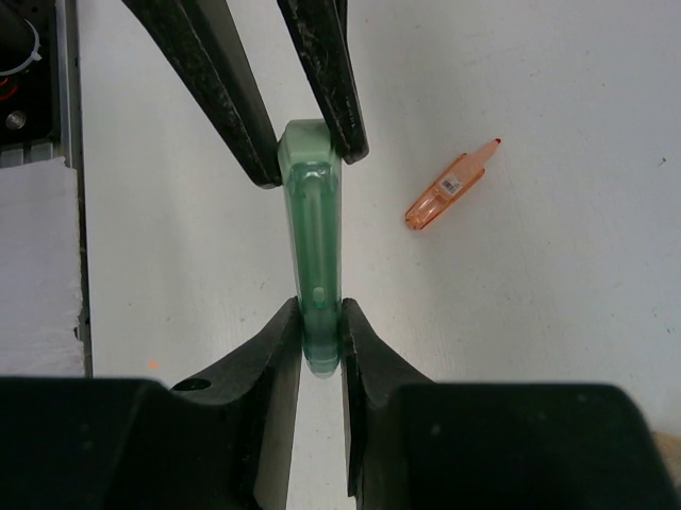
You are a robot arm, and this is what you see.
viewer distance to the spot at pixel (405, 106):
39 cm
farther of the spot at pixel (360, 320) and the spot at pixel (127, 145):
the spot at pixel (127, 145)
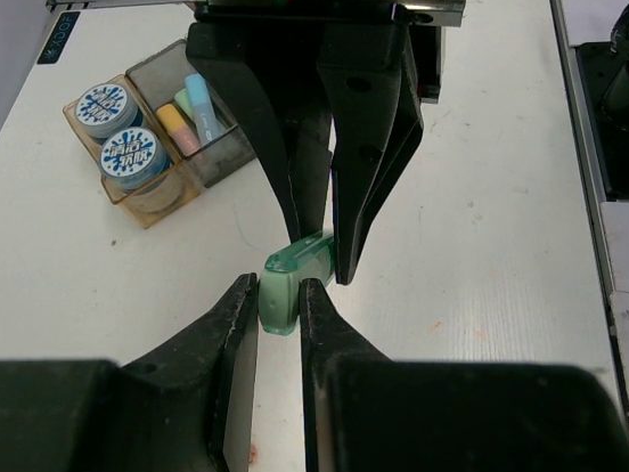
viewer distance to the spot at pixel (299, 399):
39 cm
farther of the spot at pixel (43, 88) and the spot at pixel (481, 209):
the spot at pixel (43, 88)
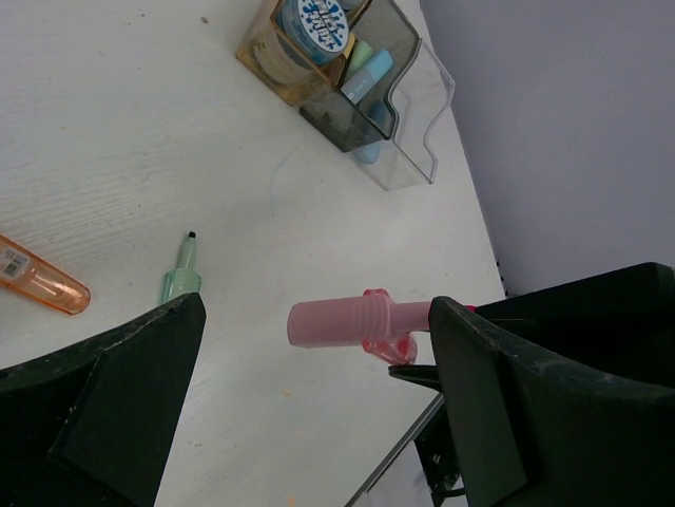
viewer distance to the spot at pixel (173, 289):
31 cm
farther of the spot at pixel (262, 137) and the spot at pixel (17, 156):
the spot at pixel (262, 137)
